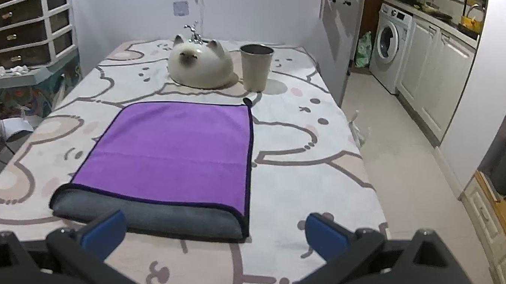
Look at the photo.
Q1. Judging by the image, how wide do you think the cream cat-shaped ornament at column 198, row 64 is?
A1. The width across the cream cat-shaped ornament at column 198, row 64 works out to 18 cm.

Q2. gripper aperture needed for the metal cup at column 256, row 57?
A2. The metal cup at column 256, row 57 is approximately 7 cm in width.

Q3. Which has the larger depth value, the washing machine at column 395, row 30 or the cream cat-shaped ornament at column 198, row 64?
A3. Depth comparison of the washing machine at column 395, row 30 and the cream cat-shaped ornament at column 198, row 64: the farther is the washing machine.

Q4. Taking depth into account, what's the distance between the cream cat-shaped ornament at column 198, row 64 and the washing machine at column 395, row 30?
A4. As the crow flies, the cream cat-shaped ornament at column 198, row 64 to the washing machine at column 395, row 30 is 242 cm.

